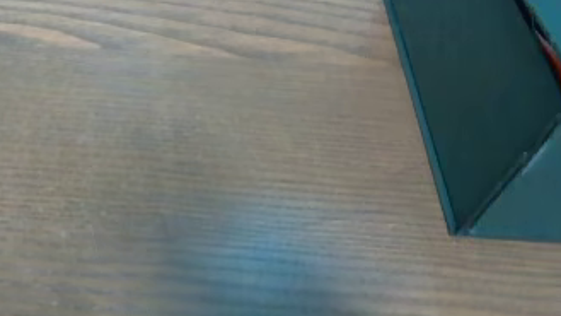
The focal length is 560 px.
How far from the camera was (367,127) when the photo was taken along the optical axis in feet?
0.95

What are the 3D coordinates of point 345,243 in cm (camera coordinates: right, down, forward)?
(2.7, 3.7, 24.3)

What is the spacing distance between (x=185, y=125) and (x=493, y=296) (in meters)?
0.16

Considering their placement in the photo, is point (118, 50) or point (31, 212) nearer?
point (31, 212)

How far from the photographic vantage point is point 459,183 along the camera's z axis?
254mm

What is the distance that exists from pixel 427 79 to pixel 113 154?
0.531 feet

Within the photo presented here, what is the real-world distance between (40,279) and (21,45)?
5.47 inches

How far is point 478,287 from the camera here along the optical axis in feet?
0.80

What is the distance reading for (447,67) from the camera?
27.5cm

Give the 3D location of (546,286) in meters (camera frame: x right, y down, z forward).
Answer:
(0.113, 0.055, 0.250)

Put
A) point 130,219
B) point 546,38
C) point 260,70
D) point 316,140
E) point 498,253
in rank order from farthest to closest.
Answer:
point 260,70 > point 316,140 > point 498,253 > point 130,219 > point 546,38

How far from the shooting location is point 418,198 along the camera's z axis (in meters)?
0.27

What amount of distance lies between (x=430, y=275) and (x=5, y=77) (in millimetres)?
221

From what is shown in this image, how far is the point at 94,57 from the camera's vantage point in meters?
0.29

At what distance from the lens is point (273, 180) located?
0.26m

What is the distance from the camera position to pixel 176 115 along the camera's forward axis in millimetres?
270

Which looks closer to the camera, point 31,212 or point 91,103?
point 31,212

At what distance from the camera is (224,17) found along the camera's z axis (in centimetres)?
32.5

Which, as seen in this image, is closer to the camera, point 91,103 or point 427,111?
point 91,103

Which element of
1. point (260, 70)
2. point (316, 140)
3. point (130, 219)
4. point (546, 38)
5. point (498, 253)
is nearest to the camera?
point (546, 38)

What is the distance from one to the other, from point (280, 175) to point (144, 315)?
0.09 m

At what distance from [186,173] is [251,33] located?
0.352 ft

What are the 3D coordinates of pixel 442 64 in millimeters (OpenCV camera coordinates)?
(76, -44, 281)
